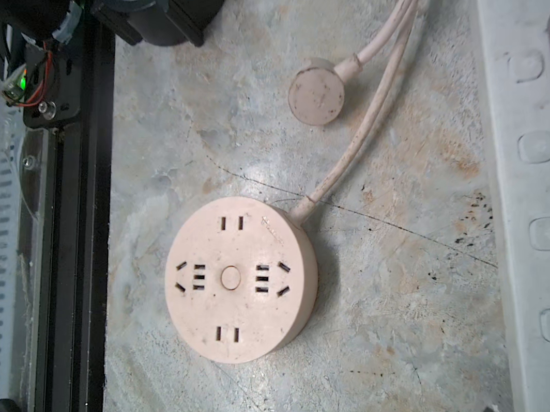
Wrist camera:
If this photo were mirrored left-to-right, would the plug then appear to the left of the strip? no
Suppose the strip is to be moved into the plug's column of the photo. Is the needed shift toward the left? yes
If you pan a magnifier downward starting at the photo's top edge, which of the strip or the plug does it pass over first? the plug
